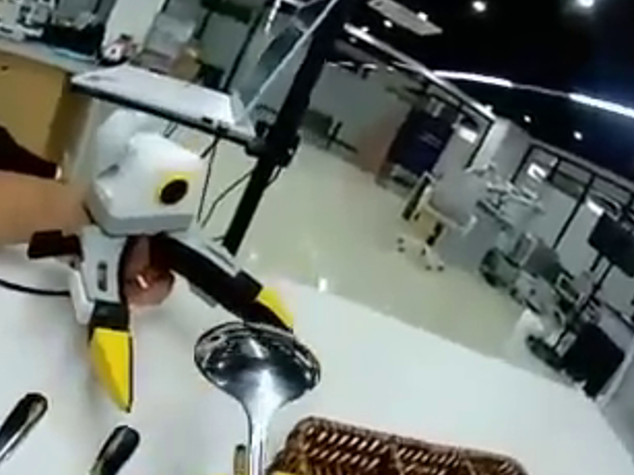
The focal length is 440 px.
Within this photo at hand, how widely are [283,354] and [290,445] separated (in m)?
0.147

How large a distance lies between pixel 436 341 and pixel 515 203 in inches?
206.07

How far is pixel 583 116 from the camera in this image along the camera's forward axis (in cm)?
474.2

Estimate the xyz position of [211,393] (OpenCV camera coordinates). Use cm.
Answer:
(-8.4, 12.6, 33.0)

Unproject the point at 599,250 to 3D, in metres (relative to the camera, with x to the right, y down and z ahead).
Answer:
(2.665, 0.052, 3.463)

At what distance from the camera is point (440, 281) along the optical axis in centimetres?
404.7

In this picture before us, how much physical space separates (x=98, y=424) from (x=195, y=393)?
0.091 m

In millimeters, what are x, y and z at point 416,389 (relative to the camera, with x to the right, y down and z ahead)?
(125, 180, 500)

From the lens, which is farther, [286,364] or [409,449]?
[409,449]

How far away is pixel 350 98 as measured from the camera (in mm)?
5660

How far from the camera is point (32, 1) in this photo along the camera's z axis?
4274mm

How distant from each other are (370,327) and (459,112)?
18.810 feet

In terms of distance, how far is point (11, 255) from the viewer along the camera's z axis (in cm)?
34.3

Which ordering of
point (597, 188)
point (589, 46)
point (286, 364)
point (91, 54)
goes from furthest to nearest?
point (597, 188) → point (589, 46) → point (91, 54) → point (286, 364)

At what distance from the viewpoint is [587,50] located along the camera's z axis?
336.9 cm

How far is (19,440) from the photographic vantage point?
19.6 centimetres

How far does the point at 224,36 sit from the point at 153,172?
5.822 m

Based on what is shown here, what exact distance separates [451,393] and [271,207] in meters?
3.086

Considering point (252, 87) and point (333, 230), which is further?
point (333, 230)

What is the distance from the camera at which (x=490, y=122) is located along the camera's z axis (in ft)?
18.679

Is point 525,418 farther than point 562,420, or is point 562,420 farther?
point 562,420

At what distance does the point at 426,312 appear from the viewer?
3.197 metres

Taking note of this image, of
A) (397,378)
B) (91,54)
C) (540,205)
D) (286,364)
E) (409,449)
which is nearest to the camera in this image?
(286,364)
